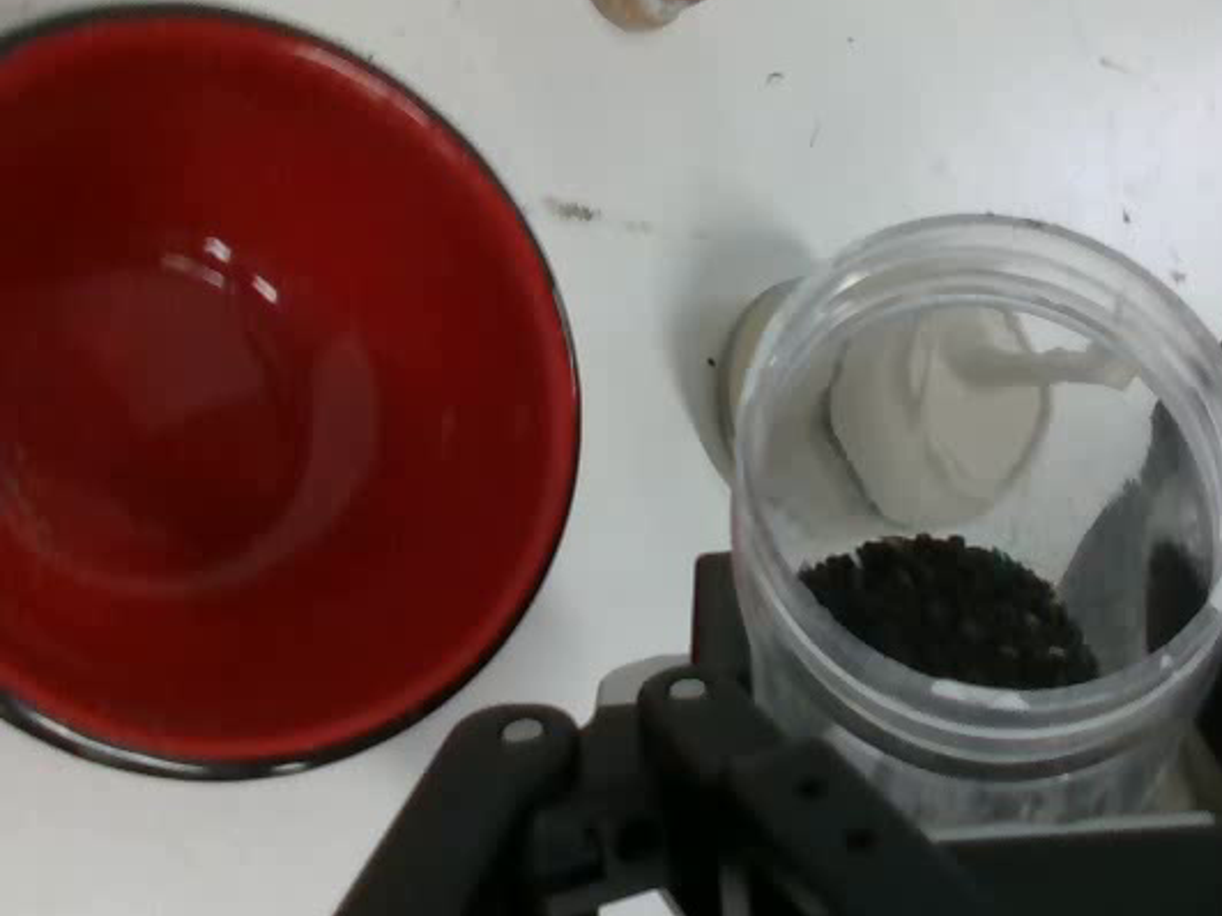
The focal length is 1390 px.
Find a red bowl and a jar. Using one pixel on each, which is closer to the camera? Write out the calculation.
Red bowl: at (288, 383), depth: about 33.7 cm
Jar: at (1071, 417), depth: about 18.5 cm
Depths: 18.5 < 33.7
Answer: jar
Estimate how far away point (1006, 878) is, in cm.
11.3
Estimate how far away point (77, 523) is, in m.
0.30
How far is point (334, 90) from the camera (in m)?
0.30
